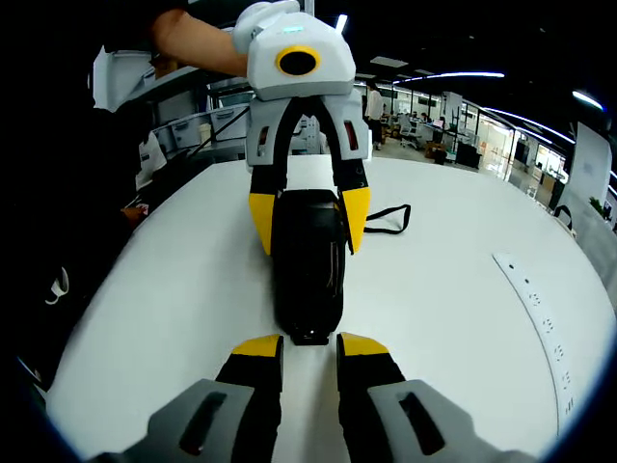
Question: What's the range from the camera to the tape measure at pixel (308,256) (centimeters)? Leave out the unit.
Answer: 11.1

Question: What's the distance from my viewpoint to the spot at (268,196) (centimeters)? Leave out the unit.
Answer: 14.4

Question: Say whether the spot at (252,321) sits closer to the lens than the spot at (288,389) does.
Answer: no

